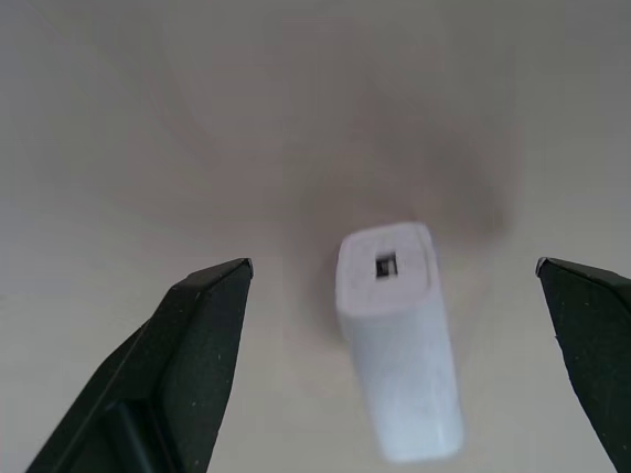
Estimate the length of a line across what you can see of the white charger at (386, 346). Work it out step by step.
Physical span ≈ 2.3 cm
Endpoints: (351, 353), (449, 335)
Span in the image = √((449 - 351)² + (353 - 335)²) = 100 px
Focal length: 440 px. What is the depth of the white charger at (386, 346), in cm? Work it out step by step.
Depth = focal length × physical span / span in the image = 440 × 2.3 / 100 = 10.1 cm
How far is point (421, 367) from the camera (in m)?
0.10
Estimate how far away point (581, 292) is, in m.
0.08
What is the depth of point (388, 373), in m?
0.10
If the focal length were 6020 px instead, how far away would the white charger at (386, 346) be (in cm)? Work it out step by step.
Depth = focal length × physical span / span in the image = 6020 × 2.3 / 100 = 138.5 cm
